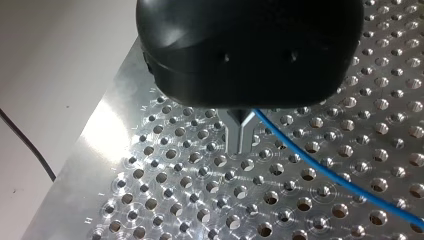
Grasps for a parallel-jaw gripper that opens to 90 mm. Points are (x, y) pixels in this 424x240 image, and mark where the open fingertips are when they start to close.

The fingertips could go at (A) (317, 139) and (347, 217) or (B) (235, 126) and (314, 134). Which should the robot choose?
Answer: B

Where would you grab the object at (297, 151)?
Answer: [[306, 208], [355, 144]]

